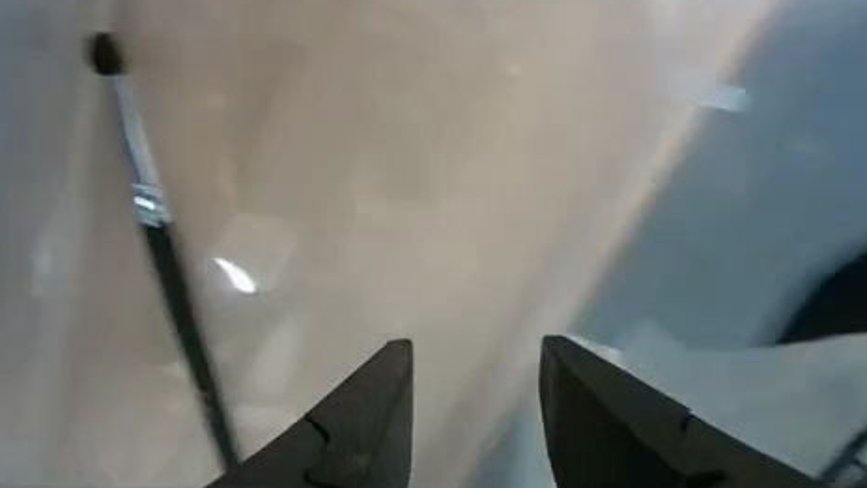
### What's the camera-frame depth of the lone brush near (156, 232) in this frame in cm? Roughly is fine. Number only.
14

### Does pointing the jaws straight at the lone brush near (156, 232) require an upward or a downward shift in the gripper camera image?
up

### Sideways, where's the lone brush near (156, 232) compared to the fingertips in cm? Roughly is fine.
left: 7

